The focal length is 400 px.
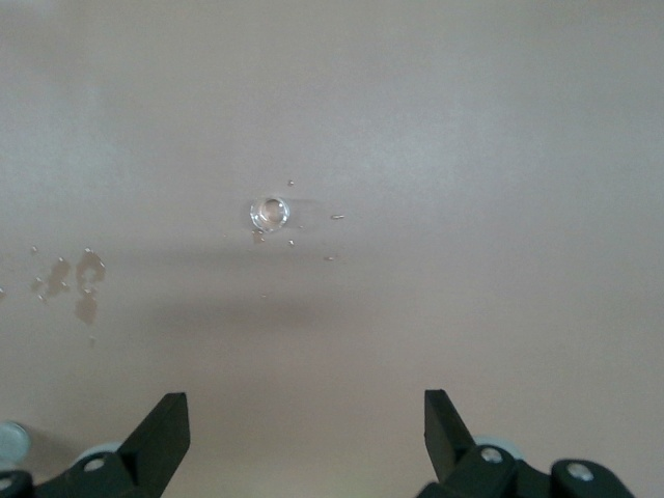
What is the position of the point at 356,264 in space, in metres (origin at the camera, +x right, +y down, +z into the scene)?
(0.035, 0.021, 0.631)

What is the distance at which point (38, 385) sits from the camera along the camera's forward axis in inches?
26.06

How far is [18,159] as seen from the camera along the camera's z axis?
0.612 meters

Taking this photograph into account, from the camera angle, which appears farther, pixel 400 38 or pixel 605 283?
pixel 605 283

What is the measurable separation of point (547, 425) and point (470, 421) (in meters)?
0.129

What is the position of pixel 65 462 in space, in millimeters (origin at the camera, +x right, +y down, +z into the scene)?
(-458, 361, 679)

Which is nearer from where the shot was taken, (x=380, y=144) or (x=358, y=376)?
(x=380, y=144)

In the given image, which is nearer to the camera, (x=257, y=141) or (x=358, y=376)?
(x=257, y=141)

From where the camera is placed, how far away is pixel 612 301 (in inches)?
24.97

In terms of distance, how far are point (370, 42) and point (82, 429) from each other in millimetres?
779

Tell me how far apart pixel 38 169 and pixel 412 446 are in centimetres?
74.6

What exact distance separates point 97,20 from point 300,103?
0.319 m

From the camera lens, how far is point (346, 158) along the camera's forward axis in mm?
610

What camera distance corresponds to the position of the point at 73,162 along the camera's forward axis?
61.2 centimetres

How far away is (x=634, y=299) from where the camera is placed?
0.633 metres

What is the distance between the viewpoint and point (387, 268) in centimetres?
63.2

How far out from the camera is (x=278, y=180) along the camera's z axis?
615 mm
